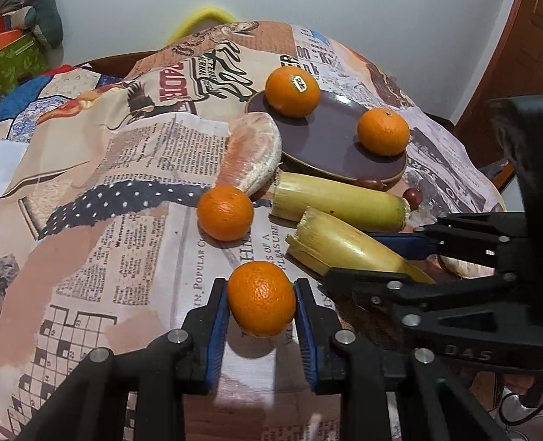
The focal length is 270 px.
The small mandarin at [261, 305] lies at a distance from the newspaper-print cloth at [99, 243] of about 5.1 inches.
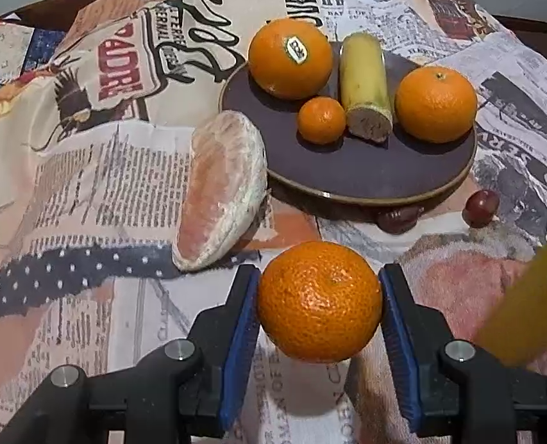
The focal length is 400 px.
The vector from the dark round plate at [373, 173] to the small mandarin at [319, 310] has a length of 6.7 inches.
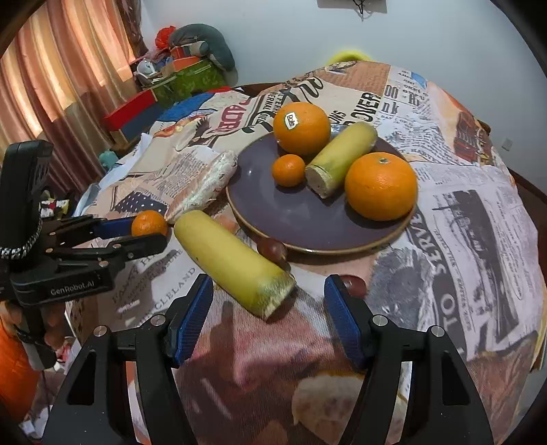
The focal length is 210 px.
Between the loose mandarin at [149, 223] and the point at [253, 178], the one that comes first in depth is the loose mandarin at [149, 223].
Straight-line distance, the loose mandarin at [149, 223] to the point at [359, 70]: 21.7 inches.
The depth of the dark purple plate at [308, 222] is 7.0 inches.
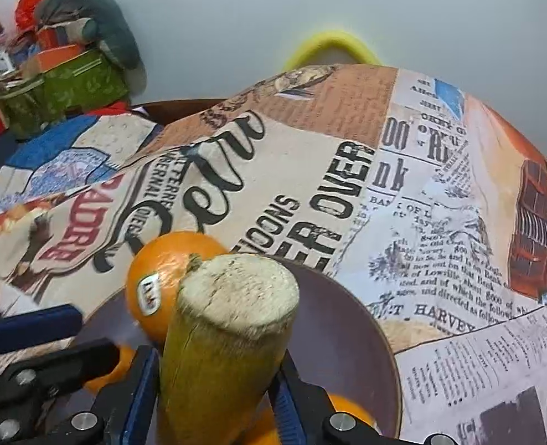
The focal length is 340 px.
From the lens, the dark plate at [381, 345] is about 6.7 inches away.
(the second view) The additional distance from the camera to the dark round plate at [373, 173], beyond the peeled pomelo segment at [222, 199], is 1.8 inches.
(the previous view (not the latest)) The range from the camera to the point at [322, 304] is 5.2 inches.
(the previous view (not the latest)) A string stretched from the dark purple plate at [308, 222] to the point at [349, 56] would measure 52.9 inches.
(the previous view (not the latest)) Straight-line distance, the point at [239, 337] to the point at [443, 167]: 11.2 inches.
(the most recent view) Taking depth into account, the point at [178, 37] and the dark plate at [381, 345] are 59.3 inches apart.
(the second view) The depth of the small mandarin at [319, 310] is 3.9 inches.
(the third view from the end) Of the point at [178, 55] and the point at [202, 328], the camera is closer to the point at [202, 328].
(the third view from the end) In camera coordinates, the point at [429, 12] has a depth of 17.6 inches.
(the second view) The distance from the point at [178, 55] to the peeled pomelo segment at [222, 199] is 8.5 inches.
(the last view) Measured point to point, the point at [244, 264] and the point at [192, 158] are 10.6 inches apart.
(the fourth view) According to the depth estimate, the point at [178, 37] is 51.5 inches from the camera.
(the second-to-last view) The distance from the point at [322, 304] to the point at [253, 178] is 5.6 inches.
